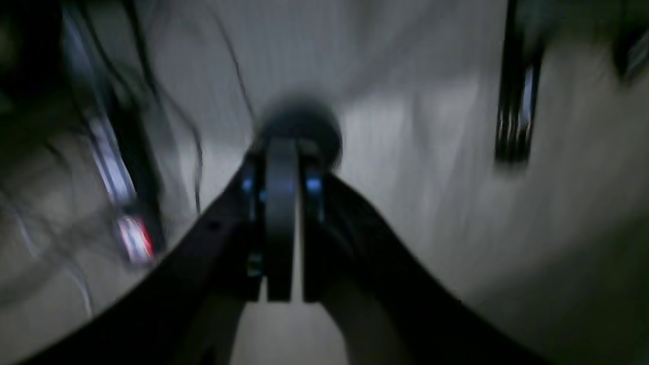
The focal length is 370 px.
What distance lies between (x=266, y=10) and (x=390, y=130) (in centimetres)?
10.0

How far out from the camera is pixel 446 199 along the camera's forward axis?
0.821 feet

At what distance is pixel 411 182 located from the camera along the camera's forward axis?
24.5 centimetres

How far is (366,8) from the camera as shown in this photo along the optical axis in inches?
8.14

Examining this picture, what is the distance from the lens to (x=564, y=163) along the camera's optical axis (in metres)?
0.244

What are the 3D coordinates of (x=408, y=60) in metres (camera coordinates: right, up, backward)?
(0.047, 0.069, -0.220)

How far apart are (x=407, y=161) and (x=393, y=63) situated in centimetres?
6.1

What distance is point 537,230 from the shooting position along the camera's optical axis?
0.260m

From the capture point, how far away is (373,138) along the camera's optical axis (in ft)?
0.773

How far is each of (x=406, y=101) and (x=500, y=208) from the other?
96mm

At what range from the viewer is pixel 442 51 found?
22.0 centimetres

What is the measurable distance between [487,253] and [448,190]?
0.187 feet

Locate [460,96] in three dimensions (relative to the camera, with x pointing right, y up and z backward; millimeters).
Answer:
(79, 50, -230)

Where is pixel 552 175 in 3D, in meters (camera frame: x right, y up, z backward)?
(0.142, 0.004, -0.246)

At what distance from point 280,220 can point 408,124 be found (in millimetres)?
163

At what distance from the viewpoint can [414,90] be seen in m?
0.227

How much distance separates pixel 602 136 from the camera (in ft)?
0.788
